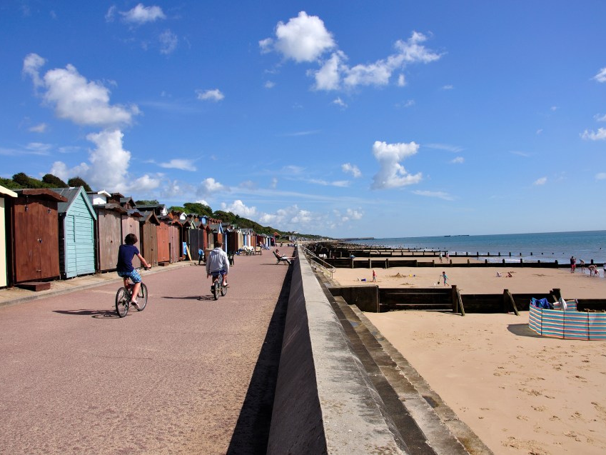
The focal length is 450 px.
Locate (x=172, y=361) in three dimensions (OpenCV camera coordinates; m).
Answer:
(-1.62, 1.67, 5.60)

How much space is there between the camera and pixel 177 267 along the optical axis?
24560 mm

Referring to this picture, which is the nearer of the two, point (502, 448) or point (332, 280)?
point (502, 448)

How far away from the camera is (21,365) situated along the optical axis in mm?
5335

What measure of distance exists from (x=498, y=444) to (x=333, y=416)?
411cm

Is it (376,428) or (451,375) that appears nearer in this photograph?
(376,428)

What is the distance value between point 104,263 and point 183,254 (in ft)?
42.7

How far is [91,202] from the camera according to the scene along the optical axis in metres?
17.5

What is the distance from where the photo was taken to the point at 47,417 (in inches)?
151

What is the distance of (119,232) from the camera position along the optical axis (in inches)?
771

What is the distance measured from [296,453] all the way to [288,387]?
1395 mm

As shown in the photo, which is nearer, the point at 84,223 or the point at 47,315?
the point at 47,315

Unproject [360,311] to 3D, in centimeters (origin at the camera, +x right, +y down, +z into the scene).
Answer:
(168, 246, 1302)

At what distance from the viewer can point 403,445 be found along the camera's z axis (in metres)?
2.37

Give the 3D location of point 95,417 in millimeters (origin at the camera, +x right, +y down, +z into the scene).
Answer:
(-1760, 1613, 3833)

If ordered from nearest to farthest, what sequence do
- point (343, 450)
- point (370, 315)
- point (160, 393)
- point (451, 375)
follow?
point (343, 450) → point (160, 393) → point (451, 375) → point (370, 315)

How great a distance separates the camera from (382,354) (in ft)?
20.3

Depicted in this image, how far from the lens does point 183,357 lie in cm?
577

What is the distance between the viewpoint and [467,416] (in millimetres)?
6406

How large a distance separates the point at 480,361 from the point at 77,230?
13547 millimetres

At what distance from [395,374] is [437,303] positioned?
11324mm

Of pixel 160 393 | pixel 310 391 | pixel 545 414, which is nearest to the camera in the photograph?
pixel 310 391

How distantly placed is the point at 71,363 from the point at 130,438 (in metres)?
2.50
